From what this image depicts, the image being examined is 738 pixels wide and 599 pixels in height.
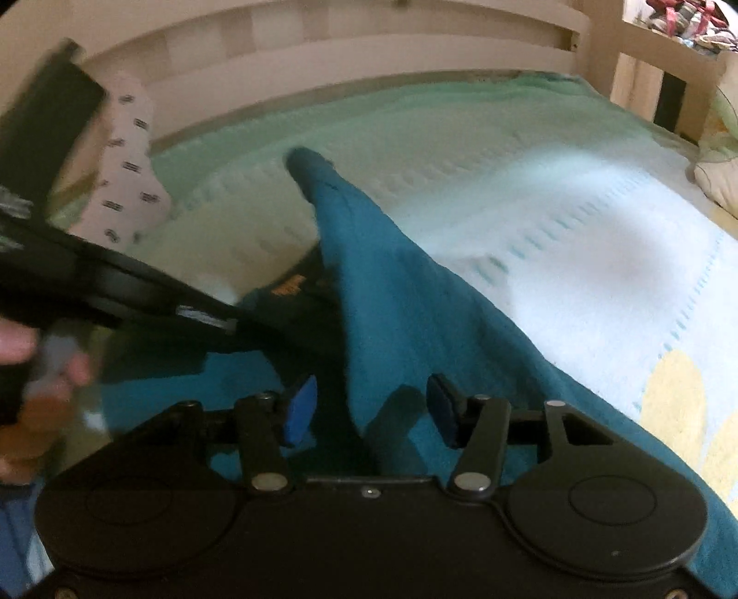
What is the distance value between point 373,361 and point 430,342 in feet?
0.108

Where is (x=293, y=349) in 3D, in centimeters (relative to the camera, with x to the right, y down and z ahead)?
(-4.4, 2.3, 18.4)

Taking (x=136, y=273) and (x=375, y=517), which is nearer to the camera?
(x=375, y=517)

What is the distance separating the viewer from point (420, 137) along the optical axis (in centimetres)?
42.9

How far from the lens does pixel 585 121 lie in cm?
52.2

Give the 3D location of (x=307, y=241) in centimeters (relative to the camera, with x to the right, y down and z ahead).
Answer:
(-5.7, -5.6, 29.1)

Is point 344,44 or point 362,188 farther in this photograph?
point 344,44

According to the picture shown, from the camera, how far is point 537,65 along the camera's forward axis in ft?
2.099

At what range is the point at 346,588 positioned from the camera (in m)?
0.035

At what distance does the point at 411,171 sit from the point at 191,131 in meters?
0.300

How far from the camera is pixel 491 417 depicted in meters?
0.082

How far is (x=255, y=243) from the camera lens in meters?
0.293

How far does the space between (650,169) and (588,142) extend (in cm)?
12.1

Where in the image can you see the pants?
(392, 286)

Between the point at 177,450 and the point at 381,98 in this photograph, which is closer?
the point at 177,450

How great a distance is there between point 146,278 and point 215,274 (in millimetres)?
115

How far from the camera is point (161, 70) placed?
1.051ft

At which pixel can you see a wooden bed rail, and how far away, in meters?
(369,51), 0.433 meters

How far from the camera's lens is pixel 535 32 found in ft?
1.941
